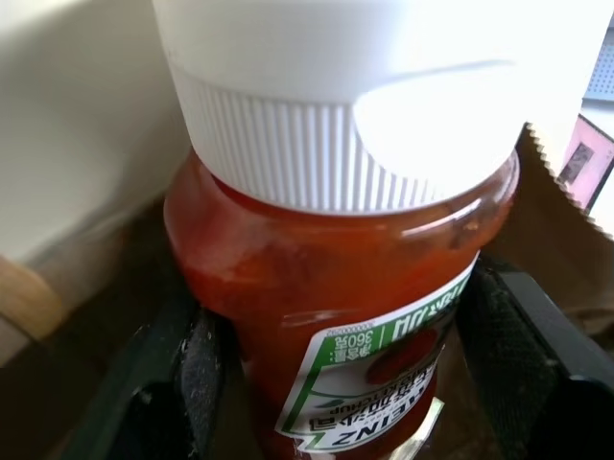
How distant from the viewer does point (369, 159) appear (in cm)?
5.6

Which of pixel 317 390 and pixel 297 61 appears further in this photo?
pixel 317 390

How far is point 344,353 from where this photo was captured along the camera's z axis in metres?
0.06

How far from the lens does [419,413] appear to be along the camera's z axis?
0.09 meters

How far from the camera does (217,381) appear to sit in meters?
0.07

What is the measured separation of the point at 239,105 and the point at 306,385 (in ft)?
0.17

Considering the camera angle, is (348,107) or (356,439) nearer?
(348,107)

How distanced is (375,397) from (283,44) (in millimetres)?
66

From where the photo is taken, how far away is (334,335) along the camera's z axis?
0.06 m

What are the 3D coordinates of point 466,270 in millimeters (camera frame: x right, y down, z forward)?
(29, 7, 66)

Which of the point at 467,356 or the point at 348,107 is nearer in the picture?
the point at 348,107

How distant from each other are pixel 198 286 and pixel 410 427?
0.224 feet

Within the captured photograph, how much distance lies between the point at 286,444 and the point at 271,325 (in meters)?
0.04

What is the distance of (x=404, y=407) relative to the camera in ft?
0.28

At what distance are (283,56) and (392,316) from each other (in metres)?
0.04

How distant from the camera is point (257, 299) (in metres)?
0.06

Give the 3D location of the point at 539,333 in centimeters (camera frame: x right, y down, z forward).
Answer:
(3.9, 1.7, 6.0)

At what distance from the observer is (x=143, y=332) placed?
6.4cm

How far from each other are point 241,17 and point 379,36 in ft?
0.06

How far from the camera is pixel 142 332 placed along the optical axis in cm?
6.4

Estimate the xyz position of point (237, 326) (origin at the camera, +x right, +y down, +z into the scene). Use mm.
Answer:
(-12, 17, 68)
